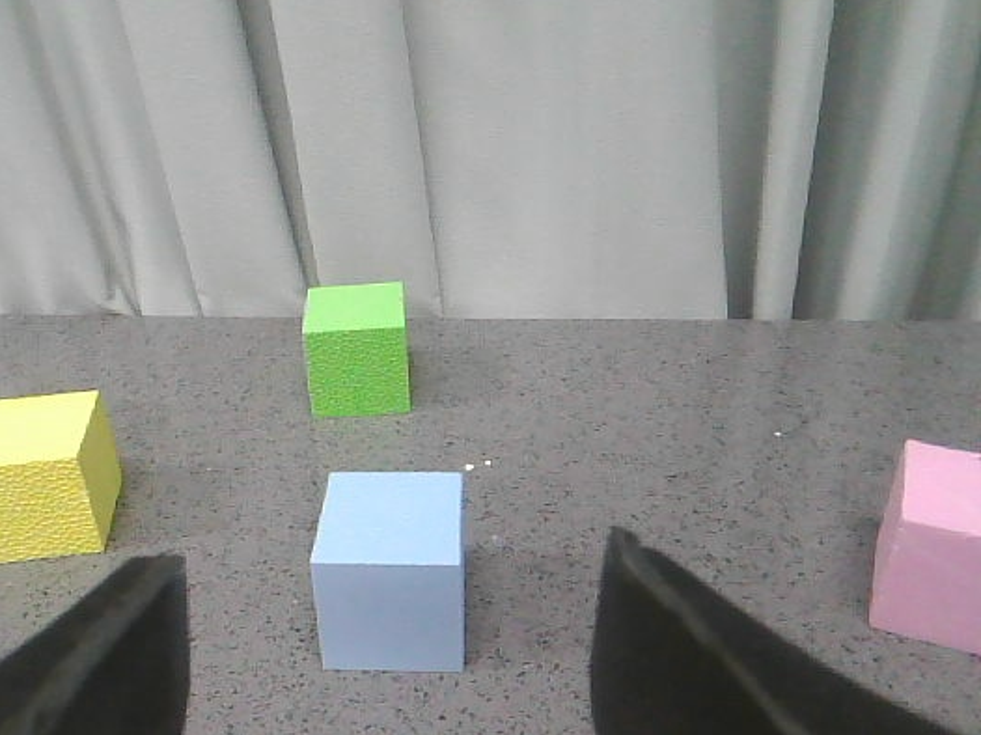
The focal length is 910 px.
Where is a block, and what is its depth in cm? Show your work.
Position in the image: (34, 471)
Edge pixels: (27, 398), (44, 557)
Size in pixels = √((44 − 27)² + (557 − 398)²) = 160 px
Real size ≈ 8.3 cm
Depth = focal length × real size / size in pixels = 910 × 8.3 / 160 = 47.2 cm
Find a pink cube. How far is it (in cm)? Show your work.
Position in the image: (929, 541)
Edge pixels: (924, 638), (943, 449)
Size in pixels = √((943 − 924)² + (638 − 449)²) = 190 px
Real size ≈ 7.9 cm
Depth = focal length × real size / size in pixels = 910 × 7.9 / 190 = 37.8 cm
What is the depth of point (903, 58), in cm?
55.3
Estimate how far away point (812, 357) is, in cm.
58.1
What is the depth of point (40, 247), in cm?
68.3
